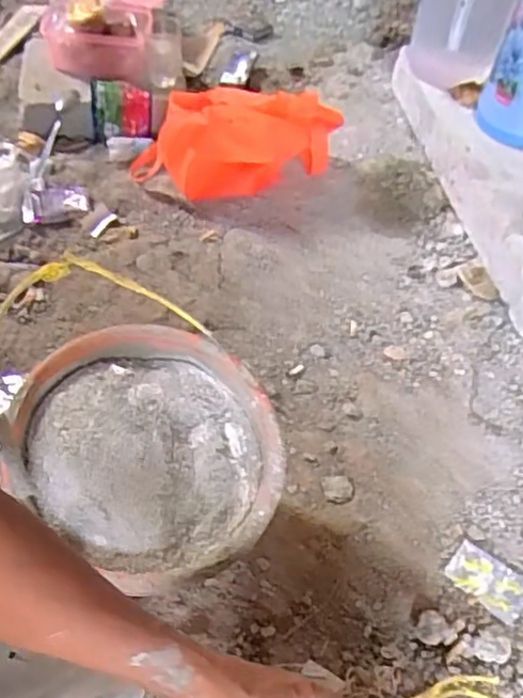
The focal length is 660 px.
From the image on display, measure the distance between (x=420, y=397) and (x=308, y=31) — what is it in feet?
3.296

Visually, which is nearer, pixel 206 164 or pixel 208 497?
pixel 208 497

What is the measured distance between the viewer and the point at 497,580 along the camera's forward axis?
74.8 cm

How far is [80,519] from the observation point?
603mm

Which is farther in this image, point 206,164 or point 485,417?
point 206,164

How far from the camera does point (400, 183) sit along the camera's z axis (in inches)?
45.59

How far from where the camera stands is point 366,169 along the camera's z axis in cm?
119.8

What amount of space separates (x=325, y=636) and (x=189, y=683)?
0.319 meters

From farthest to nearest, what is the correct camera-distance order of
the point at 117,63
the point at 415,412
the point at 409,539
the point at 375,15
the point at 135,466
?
the point at 375,15 > the point at 117,63 > the point at 415,412 > the point at 409,539 > the point at 135,466

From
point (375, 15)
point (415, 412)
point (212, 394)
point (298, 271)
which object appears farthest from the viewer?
point (375, 15)

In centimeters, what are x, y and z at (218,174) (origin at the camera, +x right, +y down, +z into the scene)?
(-7.5, -28.9, 115.1)

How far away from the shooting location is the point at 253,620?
726 mm

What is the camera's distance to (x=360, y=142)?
4.026ft

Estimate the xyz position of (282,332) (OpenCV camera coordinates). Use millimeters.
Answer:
(29, -22, 982)

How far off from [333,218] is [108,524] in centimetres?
69.1

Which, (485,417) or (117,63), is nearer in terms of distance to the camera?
(485,417)

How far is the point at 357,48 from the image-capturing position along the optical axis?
55.62 inches

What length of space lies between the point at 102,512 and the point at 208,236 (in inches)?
23.89

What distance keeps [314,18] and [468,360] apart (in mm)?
997

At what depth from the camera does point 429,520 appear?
789 mm

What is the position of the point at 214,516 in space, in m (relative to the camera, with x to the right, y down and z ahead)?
(-0.045, 0.160, 0.620)

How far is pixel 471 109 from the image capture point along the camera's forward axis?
1.129m

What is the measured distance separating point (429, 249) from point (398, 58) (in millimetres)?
411
